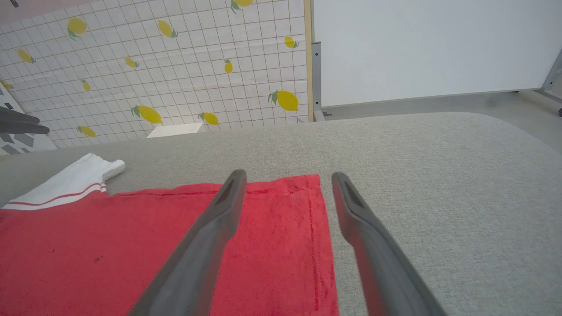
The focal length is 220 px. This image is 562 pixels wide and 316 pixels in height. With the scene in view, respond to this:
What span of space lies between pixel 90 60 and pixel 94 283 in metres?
0.949

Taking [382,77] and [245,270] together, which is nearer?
[245,270]

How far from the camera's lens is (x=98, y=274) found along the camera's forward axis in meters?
0.198

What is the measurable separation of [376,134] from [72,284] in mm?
411

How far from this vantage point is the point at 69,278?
0.197 m

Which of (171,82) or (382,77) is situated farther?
(382,77)

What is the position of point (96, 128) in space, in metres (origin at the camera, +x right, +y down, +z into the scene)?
(-0.854, -0.134, 0.980)

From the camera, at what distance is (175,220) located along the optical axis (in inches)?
9.36

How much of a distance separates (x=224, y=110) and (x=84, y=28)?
554 mm

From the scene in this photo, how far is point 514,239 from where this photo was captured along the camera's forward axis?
0.184 metres

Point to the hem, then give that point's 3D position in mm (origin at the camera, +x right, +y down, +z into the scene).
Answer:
(313, 219), at (33, 64, 221)

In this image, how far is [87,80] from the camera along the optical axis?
84.2 cm

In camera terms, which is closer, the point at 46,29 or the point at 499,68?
the point at 46,29

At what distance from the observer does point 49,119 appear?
37.42 inches

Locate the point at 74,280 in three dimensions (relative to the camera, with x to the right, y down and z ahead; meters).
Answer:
(-0.195, 0.117, 0.195)

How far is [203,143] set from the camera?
1.244 ft

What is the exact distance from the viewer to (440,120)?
0.366 meters

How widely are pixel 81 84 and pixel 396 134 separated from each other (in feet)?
3.768
